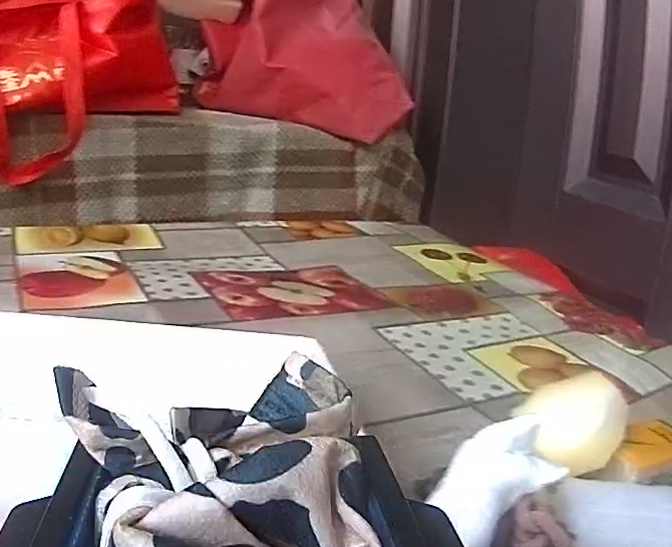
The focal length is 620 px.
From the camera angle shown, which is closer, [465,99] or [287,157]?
[287,157]

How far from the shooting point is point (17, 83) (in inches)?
25.69

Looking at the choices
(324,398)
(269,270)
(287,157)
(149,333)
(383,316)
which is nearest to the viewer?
(324,398)

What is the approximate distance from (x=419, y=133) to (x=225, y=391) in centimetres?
75.6

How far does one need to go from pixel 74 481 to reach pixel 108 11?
753 millimetres

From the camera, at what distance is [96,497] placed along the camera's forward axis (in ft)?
0.297

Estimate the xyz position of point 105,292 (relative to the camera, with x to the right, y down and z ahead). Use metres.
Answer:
(-0.188, 0.015, 0.481)

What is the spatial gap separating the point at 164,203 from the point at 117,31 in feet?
0.790

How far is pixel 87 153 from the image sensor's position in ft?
2.422

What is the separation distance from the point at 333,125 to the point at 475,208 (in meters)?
0.314

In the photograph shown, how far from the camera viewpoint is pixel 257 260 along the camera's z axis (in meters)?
0.638

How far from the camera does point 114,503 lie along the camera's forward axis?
0.288 feet

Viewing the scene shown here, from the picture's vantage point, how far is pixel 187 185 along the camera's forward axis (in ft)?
2.668

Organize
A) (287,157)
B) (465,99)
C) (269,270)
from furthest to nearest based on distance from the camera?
(465,99), (287,157), (269,270)

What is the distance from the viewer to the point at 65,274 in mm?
507

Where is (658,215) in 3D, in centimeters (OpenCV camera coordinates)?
(47.5, -8.8, 81.3)

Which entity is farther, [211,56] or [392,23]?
[392,23]

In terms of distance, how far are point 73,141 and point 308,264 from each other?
1.052 ft

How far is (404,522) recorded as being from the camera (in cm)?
8.8

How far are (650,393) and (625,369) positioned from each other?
0.039 meters

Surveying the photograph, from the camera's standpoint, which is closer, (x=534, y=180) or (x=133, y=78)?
(x=133, y=78)

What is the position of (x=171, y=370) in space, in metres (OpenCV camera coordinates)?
(-0.092, 0.055, 0.335)

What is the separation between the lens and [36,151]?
0.694m
